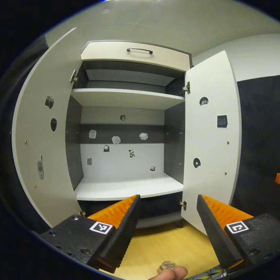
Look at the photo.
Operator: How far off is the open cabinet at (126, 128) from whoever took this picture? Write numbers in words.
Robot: six hundred eighty-five millimetres
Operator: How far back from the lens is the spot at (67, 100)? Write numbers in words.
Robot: three hundred fifty-five millimetres
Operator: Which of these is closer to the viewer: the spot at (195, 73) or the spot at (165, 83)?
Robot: the spot at (195, 73)
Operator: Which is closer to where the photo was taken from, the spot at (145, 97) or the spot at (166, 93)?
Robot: the spot at (145, 97)
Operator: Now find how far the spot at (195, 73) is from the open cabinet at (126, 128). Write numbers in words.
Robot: four hundred sixty-five millimetres
